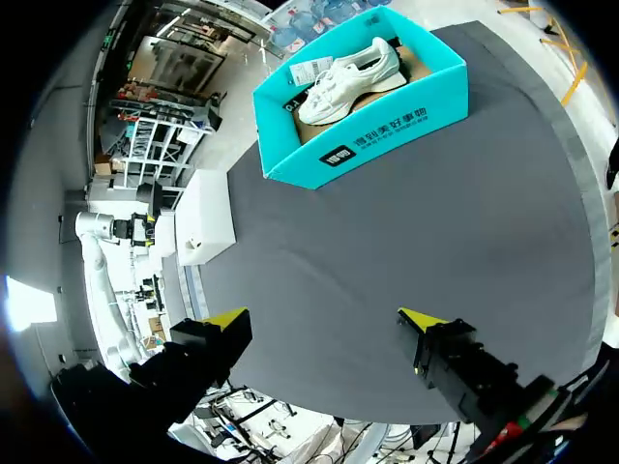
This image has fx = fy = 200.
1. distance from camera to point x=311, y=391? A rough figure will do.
Around 52 cm.
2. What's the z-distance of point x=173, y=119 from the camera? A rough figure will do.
Around 217 cm.
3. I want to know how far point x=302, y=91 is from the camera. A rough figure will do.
Around 45 cm.
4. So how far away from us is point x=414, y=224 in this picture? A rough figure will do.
Around 36 cm.
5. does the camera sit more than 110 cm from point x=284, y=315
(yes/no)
No.
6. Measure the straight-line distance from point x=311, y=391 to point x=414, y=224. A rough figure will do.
Around 59 cm.
